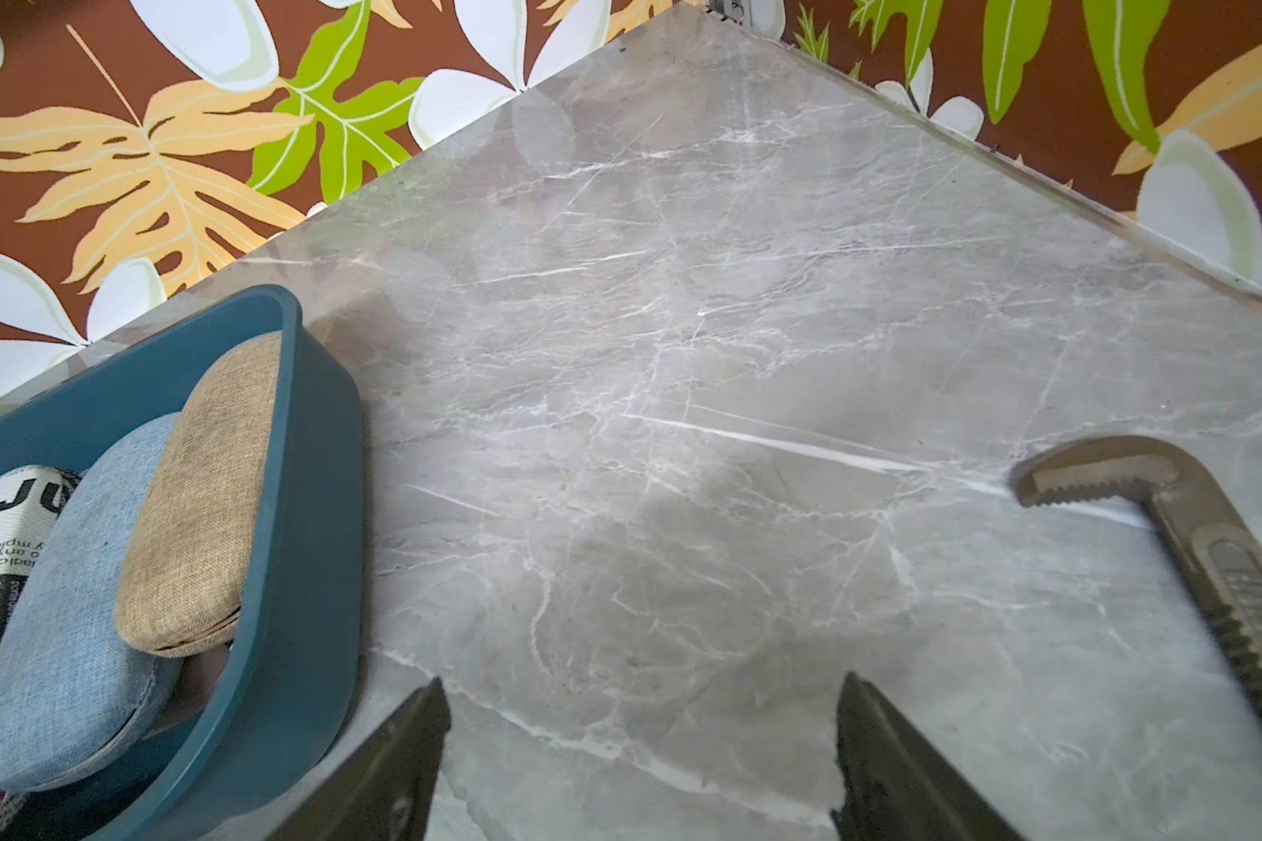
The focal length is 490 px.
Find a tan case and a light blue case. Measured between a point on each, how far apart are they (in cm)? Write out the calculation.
Tan case: pixel (199, 499), depth ≈ 19.3 cm
Light blue case: pixel (63, 644), depth ≈ 18.3 cm
Difference in the image plane ≈ 6.4 cm
Depth difference = 19.3 − 18.3 = 1.0 cm
Distance = √(difference in the image plane² + depth difference²) = √(6.4² + 1.0²) = 6.5 cm
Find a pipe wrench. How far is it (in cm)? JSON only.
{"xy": [1182, 544], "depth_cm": 15.5}
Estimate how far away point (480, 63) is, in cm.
47.2
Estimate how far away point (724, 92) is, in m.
0.374
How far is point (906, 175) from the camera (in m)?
0.278
